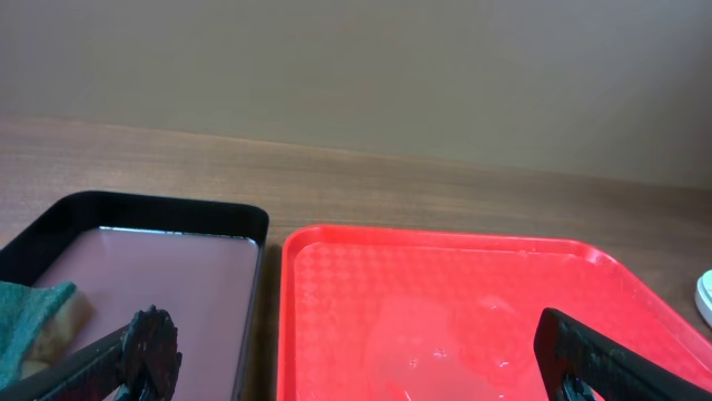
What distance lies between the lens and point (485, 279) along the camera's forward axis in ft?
1.251

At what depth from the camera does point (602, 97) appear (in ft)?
2.105

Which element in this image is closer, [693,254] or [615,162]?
[693,254]

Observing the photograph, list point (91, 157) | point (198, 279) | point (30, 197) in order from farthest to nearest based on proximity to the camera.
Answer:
point (91, 157), point (30, 197), point (198, 279)

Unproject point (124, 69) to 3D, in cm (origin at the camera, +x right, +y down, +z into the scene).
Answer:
(-33.7, -18.9, 51.4)

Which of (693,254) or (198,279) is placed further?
(693,254)

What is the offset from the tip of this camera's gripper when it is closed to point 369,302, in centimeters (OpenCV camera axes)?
(1.1, 5.8, 23.2)

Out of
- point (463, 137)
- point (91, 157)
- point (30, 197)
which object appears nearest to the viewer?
point (30, 197)

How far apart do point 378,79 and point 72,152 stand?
435 mm

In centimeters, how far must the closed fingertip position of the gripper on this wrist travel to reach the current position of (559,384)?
5.0

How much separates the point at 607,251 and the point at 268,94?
0.531 m

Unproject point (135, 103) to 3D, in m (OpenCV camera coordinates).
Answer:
(-0.336, -0.148, 0.539)

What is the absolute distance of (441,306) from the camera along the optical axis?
33.8 cm

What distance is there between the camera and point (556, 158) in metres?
0.699

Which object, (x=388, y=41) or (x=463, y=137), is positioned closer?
(x=388, y=41)

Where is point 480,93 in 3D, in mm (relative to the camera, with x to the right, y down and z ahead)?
(205, -183, 607)

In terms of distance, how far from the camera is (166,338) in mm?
90

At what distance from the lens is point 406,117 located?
0.613 metres

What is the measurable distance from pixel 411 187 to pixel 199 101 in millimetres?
347

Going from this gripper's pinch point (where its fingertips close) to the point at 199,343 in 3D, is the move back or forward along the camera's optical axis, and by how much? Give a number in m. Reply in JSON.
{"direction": "forward", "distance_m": 0.169}

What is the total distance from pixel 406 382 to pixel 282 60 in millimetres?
464

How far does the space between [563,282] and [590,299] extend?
1.15 inches

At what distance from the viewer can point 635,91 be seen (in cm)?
64.5

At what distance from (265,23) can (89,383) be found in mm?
535

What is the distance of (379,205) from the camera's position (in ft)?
1.550

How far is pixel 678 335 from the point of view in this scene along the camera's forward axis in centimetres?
35.4

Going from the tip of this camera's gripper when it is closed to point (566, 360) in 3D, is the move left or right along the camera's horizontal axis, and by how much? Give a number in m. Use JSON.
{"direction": "right", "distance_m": 0.048}
